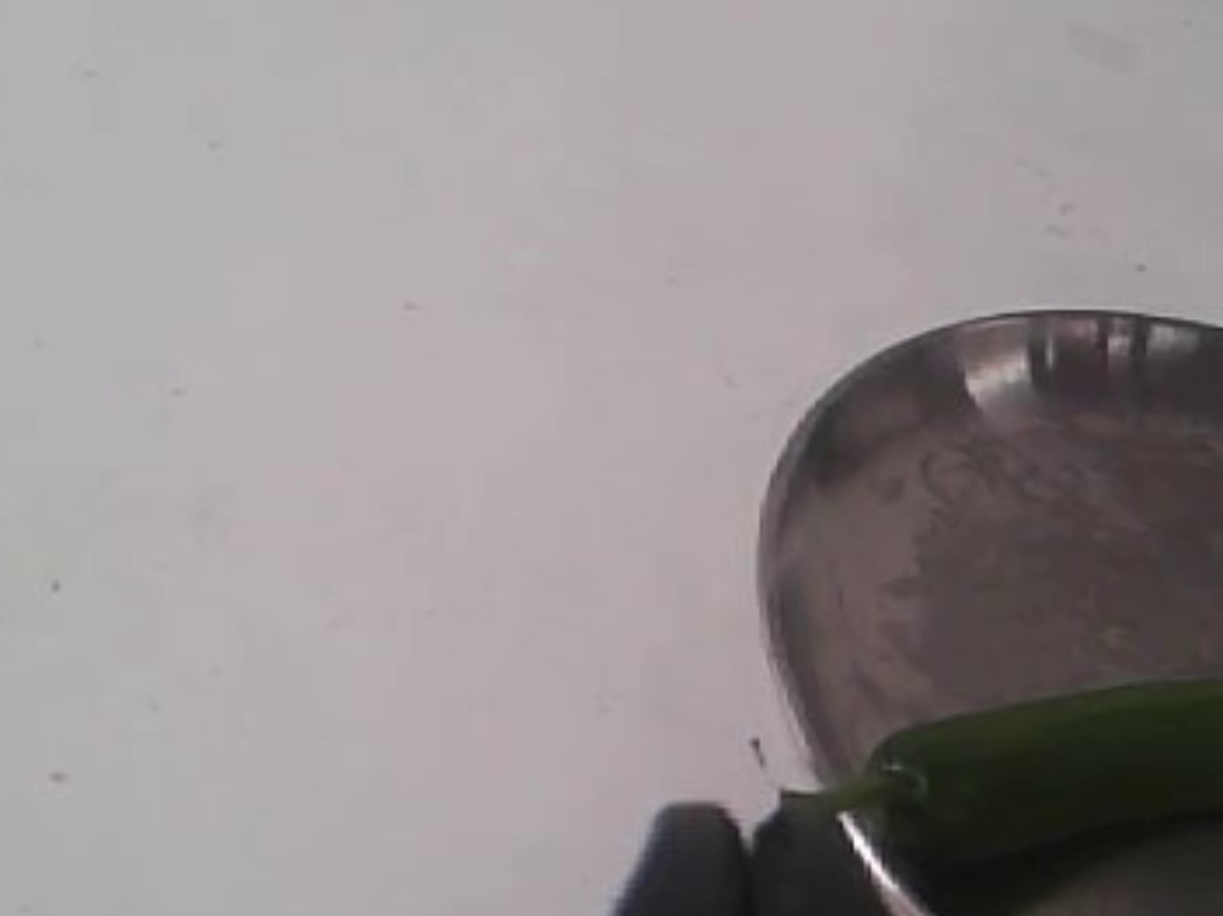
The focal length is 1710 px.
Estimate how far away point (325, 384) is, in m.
0.36
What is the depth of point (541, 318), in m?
0.40
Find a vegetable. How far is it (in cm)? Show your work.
Location: (1005, 778)
Edges: (1109, 691), (1126, 823)
Span in the image = √((1126 − 1109)² + (823 − 691)²) = 133 px
True span ≈ 2.3 cm
Distance = focal length × true span ÷ span in the image = 1710 × 2.3 ÷ 133 = 29.6 cm
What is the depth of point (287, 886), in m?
0.26
